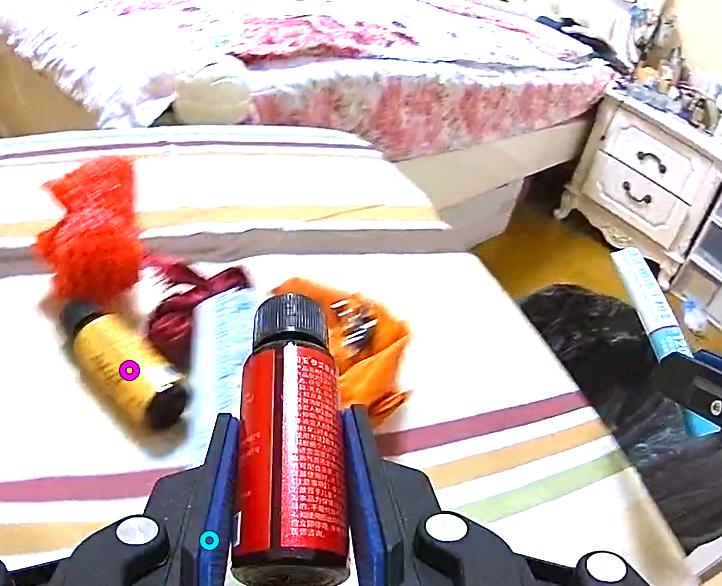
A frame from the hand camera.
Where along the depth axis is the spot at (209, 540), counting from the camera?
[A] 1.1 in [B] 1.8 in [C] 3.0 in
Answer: C
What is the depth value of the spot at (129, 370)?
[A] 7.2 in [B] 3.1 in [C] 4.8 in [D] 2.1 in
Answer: A
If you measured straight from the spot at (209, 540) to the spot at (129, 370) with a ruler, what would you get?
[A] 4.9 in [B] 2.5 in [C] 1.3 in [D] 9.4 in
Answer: A
